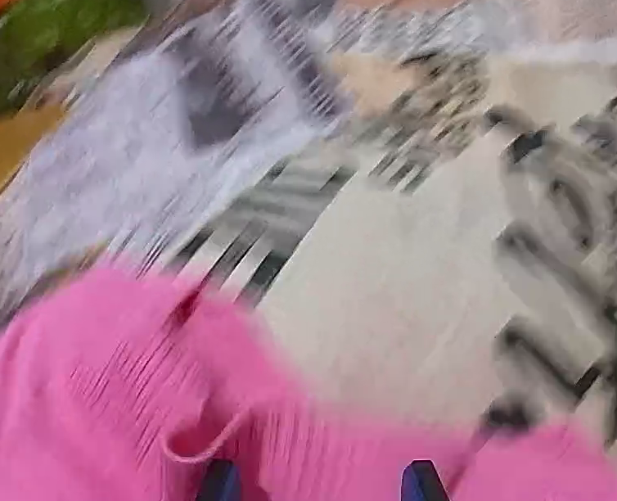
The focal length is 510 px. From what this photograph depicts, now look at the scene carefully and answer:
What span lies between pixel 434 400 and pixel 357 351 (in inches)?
1.22

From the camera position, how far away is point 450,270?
193 millimetres

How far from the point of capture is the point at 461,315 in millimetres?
181

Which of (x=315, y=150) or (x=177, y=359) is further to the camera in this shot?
(x=315, y=150)

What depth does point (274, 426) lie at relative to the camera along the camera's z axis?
0.442 ft

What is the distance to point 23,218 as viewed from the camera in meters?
0.406

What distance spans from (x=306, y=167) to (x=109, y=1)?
1.457 meters

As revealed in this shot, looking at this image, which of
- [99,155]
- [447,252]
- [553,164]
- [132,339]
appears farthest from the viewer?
[99,155]

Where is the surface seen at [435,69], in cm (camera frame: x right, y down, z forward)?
(9.4, -14.0, 35.9)

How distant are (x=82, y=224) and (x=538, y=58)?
14.92 inches

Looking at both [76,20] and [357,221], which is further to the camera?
[76,20]

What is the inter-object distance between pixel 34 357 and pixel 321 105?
0.298m

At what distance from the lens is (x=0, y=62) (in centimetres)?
121.5

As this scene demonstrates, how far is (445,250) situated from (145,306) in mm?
117

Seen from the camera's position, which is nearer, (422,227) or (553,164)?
(422,227)

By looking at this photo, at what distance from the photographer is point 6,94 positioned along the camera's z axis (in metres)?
1.315

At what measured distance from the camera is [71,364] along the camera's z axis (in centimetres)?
16.0

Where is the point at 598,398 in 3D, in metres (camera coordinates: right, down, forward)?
(0.117, 0.054, 0.172)

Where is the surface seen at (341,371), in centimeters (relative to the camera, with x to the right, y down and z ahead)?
(1.1, 3.9, 16.0)

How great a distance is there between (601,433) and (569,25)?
30.6 cm

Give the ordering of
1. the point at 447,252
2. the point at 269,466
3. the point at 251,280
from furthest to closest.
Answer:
the point at 447,252 > the point at 251,280 > the point at 269,466

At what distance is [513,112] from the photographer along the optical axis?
312 millimetres

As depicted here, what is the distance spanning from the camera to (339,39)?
0.408m
